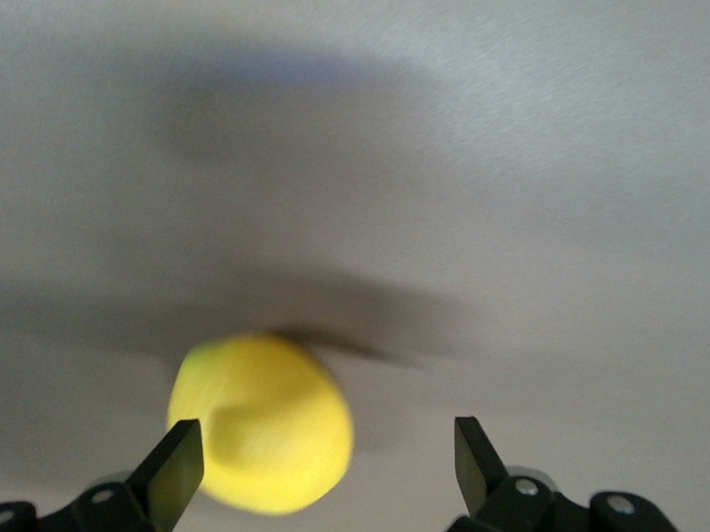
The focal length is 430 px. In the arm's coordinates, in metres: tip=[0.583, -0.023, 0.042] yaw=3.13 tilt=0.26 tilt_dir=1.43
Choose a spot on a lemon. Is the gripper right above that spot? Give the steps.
Lemon: at (272, 412)
Where the gripper would land: (332, 399)
Gap right in the image ≈ -0.022 m
Gap up in the image ≈ 0.005 m (as if seen from straight overhead; perspective puts the point's pixel below the landing spot)
Image right, in the arm's axes = (cos(yaw), sin(yaw)) = (cos(3.13), sin(3.13)) = (-1.000, 0.012)
Image up, in the arm's axes = (-sin(yaw), cos(yaw)) = (-0.012, -1.000)
Move = gap right × image right + gap up × image up = -0.022 × (-1.000, 0.012) + 0.005 × (-0.012, -1.000) = (0.022, -0.005) m
Goal = tip + move = (0.583, -0.023) + (0.022, -0.005) = (0.605, -0.028) m
Distance to move = √(0.022² + (-0.005)²) = 0.023 m
Lined up (within 0.02 m)? 0.023 ≥ 0.02, so no
